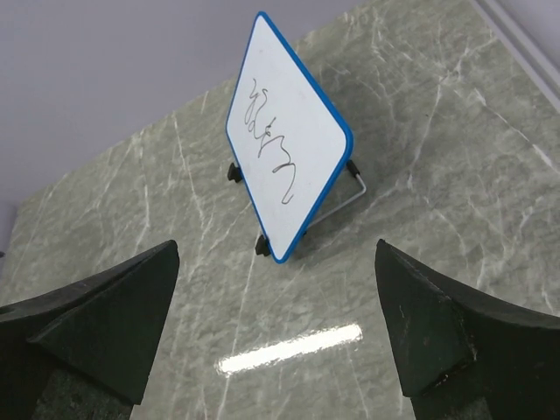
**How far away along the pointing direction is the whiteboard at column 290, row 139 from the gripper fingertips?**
The forward distance from the fingertips along the gripper's axis to the whiteboard is 24.4cm.

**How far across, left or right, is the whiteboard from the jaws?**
The sideways correction needed to align the end effector with the whiteboard is 0.8cm to the right.

